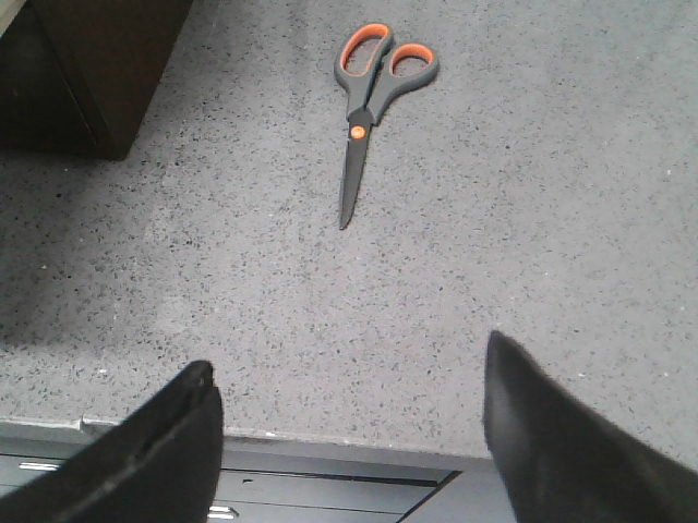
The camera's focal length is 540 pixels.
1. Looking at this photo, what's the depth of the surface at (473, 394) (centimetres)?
The camera is 29 cm from the surface at (473, 394).
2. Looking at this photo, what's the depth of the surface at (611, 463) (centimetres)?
The camera is 7 cm from the surface at (611, 463).
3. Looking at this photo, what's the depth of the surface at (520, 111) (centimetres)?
The camera is 41 cm from the surface at (520, 111).
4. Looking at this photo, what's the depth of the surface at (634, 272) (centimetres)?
The camera is 34 cm from the surface at (634, 272).
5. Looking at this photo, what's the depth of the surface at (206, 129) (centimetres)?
The camera is 38 cm from the surface at (206, 129).
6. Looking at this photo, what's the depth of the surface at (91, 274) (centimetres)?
The camera is 32 cm from the surface at (91, 274).
